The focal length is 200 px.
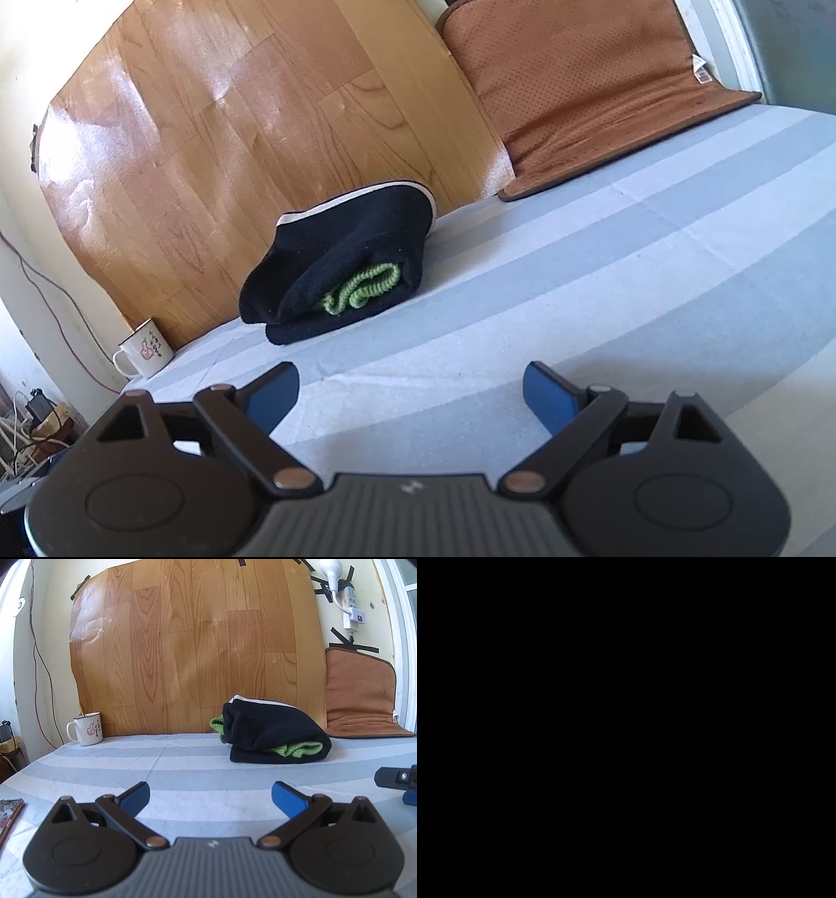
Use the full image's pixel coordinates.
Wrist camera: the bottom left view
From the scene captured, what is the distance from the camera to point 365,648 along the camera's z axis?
0.450 m

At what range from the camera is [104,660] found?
475 mm

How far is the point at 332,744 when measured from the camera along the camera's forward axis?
366 millimetres

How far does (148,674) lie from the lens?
1.623ft

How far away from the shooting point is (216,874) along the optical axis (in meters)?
0.044

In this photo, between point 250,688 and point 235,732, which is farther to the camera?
point 250,688

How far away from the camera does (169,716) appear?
1.754 ft

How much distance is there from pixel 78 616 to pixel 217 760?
608mm

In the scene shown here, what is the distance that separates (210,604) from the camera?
436 mm

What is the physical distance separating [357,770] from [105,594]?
75.1cm

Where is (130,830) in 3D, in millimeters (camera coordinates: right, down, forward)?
(-32, 36, 64)

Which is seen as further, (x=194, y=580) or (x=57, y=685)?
(x=57, y=685)

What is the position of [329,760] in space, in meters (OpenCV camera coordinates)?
(0.206, 0.043, 0.301)

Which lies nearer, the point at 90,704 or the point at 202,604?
the point at 202,604

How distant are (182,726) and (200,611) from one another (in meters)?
0.326

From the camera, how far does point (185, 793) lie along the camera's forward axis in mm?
253

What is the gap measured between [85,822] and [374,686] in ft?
2.446

